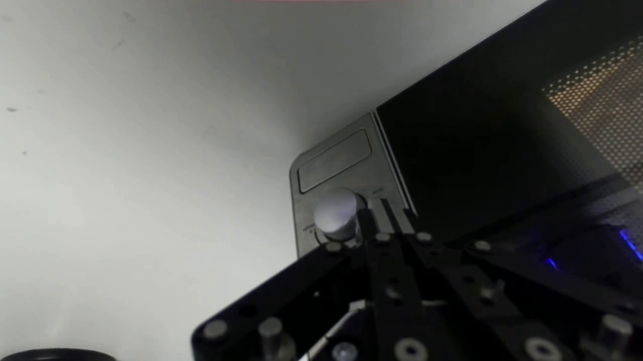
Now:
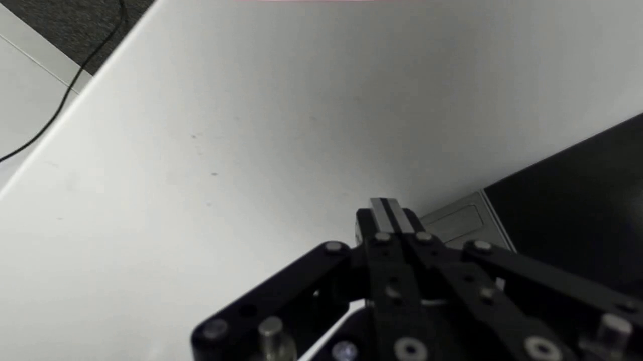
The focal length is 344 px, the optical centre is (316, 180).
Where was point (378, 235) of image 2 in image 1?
on the gripper
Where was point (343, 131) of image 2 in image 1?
[177, 35]
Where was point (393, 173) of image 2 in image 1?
[263, 94]
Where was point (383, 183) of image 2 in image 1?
[254, 109]
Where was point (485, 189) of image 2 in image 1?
[378, 109]
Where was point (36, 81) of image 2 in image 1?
out of view
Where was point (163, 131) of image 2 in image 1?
out of view
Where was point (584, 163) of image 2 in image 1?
[487, 65]
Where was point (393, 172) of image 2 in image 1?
[263, 93]
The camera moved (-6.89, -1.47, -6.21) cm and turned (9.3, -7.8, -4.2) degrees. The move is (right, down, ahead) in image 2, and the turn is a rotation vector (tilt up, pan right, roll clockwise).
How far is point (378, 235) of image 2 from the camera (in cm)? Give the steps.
In image 1: it moves with the camera, so can't triangulate
Estimated depth ≈ 12.6 cm
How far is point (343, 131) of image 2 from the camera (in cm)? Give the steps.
In image 1: (177, 35)
Lens distortion: small
Without the rotation = (177, 35) rotated by (-9.3, 7.8, 4.2) degrees = (243, 94)
Shift in x = 243 - 343 = -100 px
Pixels from centre = 243 - 316 = -73 px
Depth = (focal length * move right - pixels from centre * move ahead) / shift = (344 * (-6.89) - (-73) * (-6.21)) / (-100) = (-2370.16 - 453.33) / (-100) = -2823.49 / (-100) = 28.2 cm
